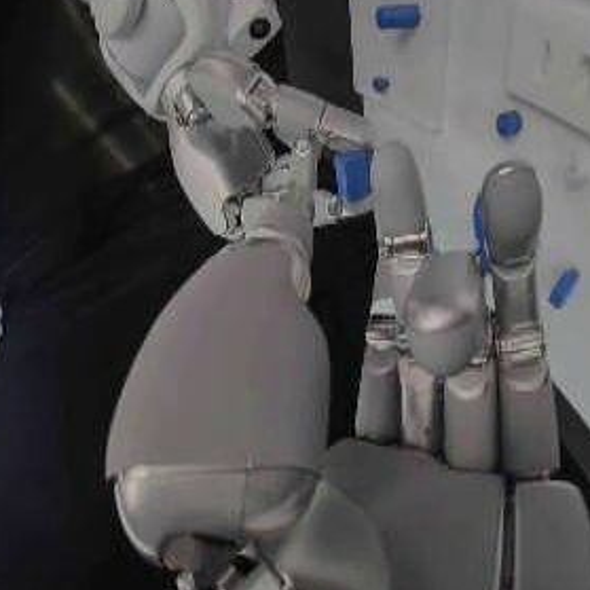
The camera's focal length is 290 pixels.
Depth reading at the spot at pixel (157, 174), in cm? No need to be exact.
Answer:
The depth is 123 cm.
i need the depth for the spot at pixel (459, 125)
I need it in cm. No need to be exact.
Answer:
It's 19 cm away.
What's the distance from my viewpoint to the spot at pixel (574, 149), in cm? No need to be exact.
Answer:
Roughly 10 cm.
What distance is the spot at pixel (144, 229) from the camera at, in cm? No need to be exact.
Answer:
The depth is 119 cm.
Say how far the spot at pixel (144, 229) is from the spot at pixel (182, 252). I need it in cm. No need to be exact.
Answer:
Just about 31 cm.
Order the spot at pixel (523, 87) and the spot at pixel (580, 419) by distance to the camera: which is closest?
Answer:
That would be the spot at pixel (523, 87).
